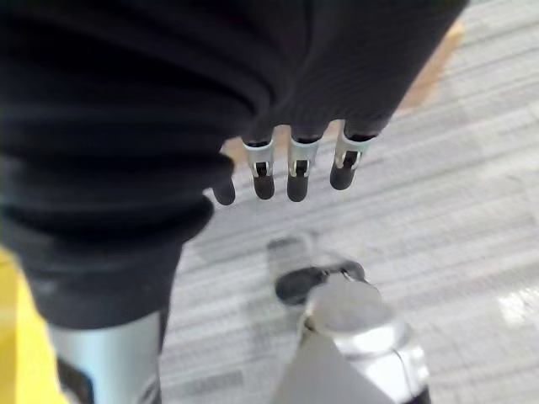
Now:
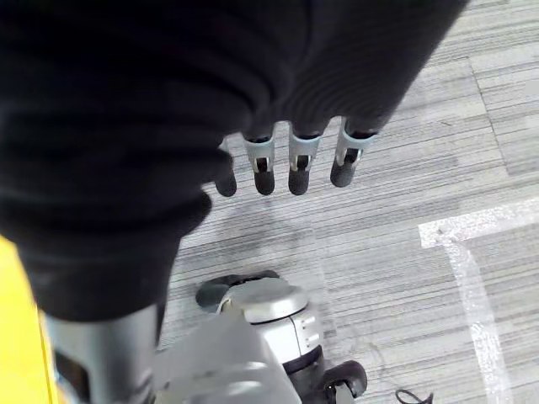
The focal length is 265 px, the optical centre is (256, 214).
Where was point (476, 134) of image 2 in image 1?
out of view
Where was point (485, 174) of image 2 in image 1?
out of view
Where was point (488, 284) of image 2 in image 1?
out of view
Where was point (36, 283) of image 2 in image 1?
on the gripper
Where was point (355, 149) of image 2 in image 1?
on the gripper
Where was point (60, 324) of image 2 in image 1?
on the gripper
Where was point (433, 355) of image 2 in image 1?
out of view
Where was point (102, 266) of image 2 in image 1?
on the gripper
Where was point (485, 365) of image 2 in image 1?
out of view
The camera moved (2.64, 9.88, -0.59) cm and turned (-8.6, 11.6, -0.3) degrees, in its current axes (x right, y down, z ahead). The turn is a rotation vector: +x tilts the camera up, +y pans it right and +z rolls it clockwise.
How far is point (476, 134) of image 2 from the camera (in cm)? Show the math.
Match in image 1: out of view, so can't triangulate
Depth by eye ~ 58.8 cm
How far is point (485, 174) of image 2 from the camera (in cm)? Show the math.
Match in image 1: out of view, so can't triangulate
Depth by eye ~ 58.2 cm
